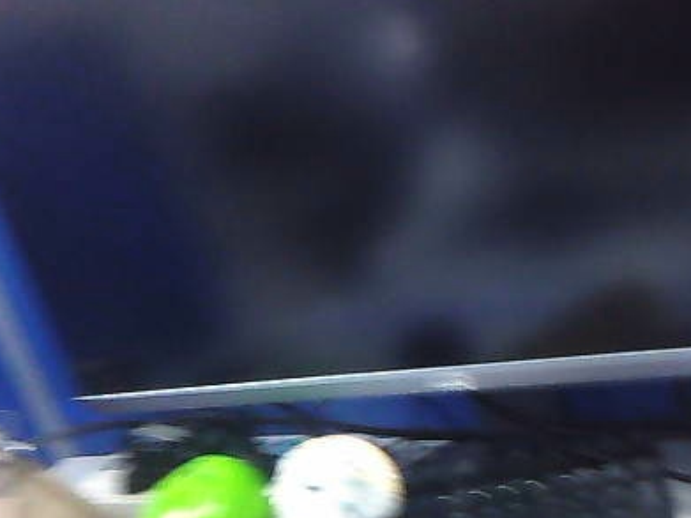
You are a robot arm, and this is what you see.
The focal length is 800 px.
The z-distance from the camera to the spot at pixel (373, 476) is 0.515 metres.
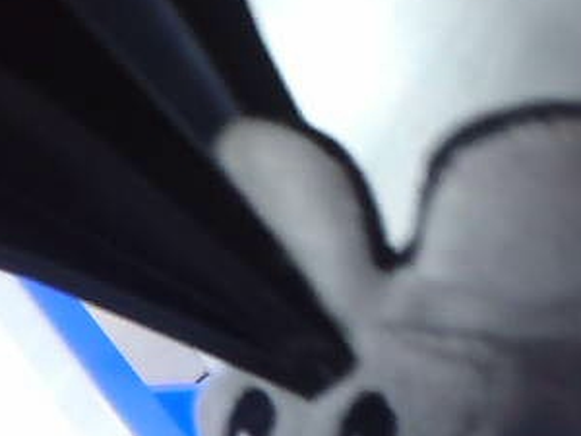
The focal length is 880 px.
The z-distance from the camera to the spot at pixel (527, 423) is 0.083 metres.
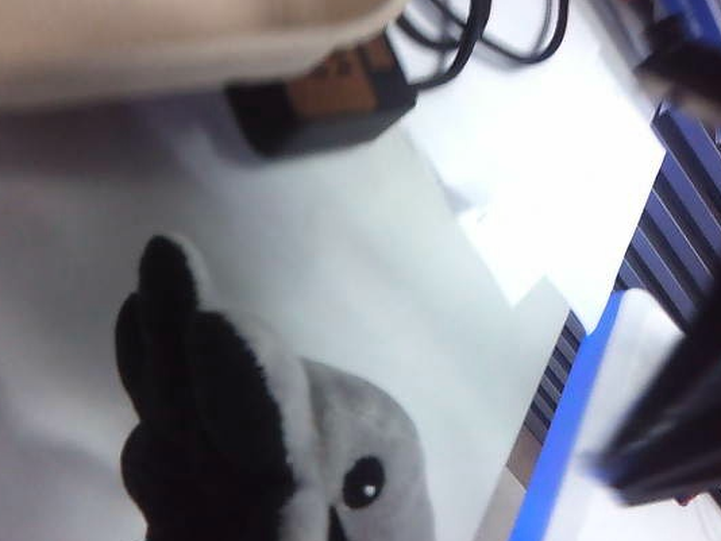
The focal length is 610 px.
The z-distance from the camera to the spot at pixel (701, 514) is 0.372 metres.
